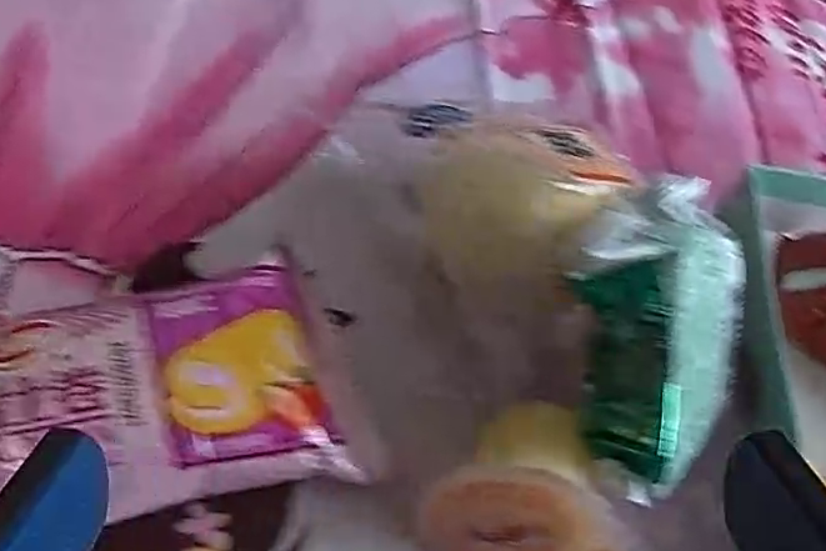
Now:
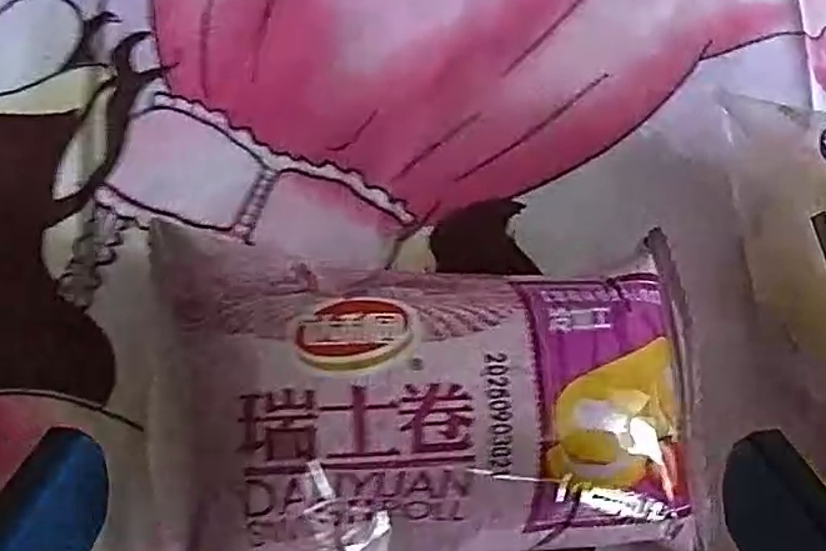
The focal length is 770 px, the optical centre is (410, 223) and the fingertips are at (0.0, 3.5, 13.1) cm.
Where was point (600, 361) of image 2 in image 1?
[202, 333]
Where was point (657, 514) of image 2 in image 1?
[297, 445]
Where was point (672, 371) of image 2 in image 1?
[289, 333]
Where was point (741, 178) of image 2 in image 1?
[393, 169]
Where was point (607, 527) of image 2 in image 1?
[253, 461]
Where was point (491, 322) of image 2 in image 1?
[115, 321]
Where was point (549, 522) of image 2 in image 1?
[195, 460]
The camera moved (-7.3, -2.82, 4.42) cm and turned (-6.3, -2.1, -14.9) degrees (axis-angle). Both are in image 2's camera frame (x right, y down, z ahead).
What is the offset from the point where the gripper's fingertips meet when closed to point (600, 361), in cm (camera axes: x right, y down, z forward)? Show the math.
In image 1: (202, 333)
Lens distortion: small
Without the rotation = (202, 333) rotated by (6.3, 2.1, 14.9) degrees = (223, 195)
Parallax in x = 223 - 600 = -377 px
Pixels from centre = 223 - 410 = -187 px
Depth = (focal length · move right - pixels from centre · move ahead) / parallax = (770 · (-7.3) - (-187) · 4.42) / (-377) = (-5621 - (-826.54)) / (-377) = -4794.46 / (-377) = 12.7 cm
Right of the camera ≈ 3.3 cm
Down from the camera ≈ 2.4 cm
Offset = (right, down, depth) - fingertips = (3.3, 2.4, 12.7) - (0.0, 3.5, 13.1) = (3.3, -1.1, -0.4) cm
Is that point where the fingertips would close? maybe
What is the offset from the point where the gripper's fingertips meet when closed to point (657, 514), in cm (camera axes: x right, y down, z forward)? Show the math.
In image 1: (297, 445)
Lens distortion: too large to triangulate
Depth ≈ 12.3 cm
Right of the camera ≈ 4.3 cm
Down from the camera ≈ 5.1 cm
Offset = (right, down, depth) - fingertips = (4.3, 5.1, 12.3) - (0.0, 3.5, 13.1) = (4.3, 1.6, -0.8) cm
Is that point where the fingertips would close? maybe
